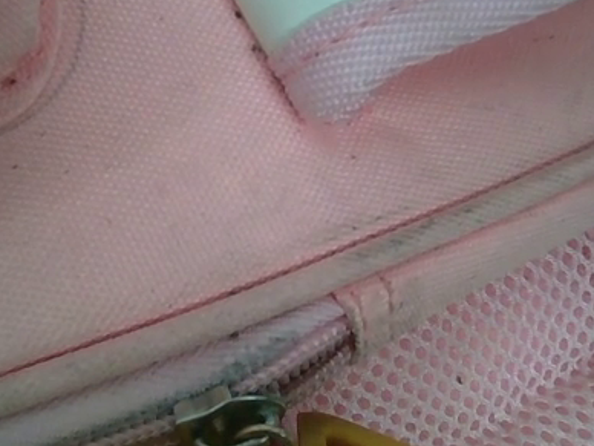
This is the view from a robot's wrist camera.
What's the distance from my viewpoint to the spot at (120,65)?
7.8cm

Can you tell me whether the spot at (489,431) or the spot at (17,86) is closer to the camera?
the spot at (17,86)

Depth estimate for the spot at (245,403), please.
7.0cm

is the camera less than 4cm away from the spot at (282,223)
nope

